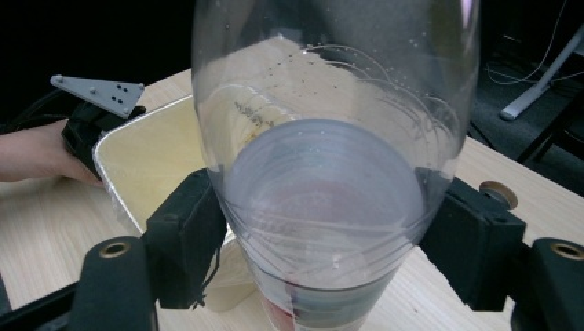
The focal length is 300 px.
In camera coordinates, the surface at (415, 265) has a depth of 13.4 inches.
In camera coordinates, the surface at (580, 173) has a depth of 49.0 inches.
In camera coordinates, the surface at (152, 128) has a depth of 11.3 inches.
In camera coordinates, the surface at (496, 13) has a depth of 57.6 inches.
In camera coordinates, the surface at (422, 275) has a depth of 13.1 inches.
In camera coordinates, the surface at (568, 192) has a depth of 16.4 inches.
